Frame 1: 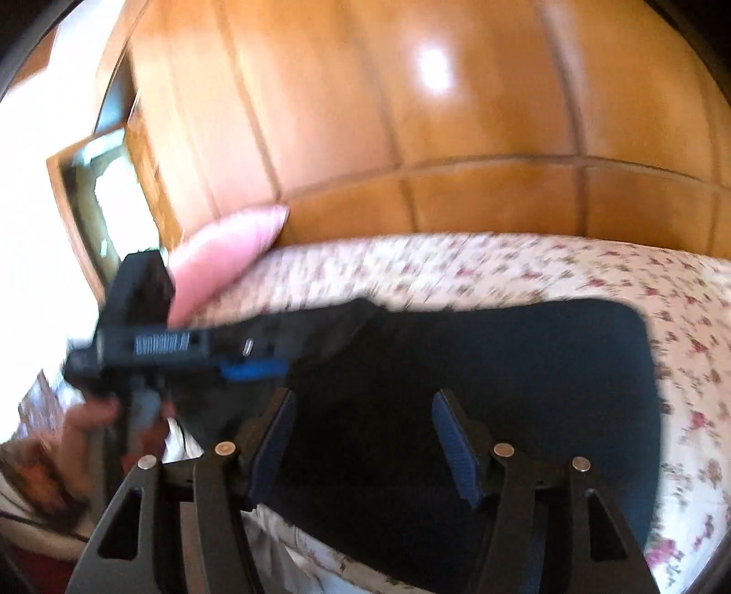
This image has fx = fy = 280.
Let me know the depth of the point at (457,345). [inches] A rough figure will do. 11
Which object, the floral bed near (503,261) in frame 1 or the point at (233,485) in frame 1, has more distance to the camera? floral bed near (503,261) in frame 1
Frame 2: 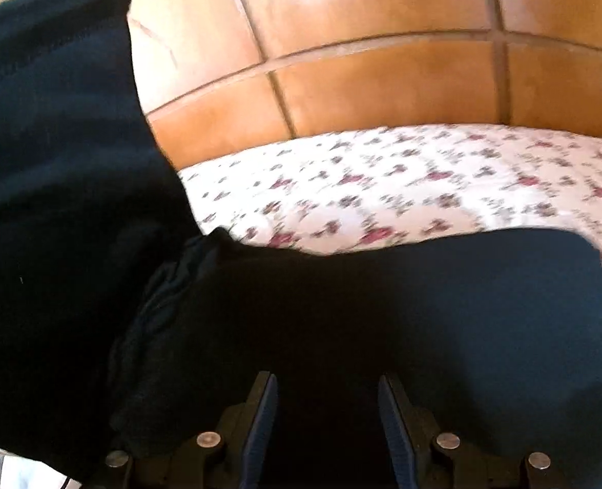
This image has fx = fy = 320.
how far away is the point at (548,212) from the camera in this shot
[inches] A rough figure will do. 10
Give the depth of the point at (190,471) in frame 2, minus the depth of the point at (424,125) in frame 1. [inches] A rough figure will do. -17
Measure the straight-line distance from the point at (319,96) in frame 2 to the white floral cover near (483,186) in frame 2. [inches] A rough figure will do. 14
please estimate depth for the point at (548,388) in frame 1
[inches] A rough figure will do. 8
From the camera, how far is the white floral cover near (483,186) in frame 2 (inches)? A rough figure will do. 12
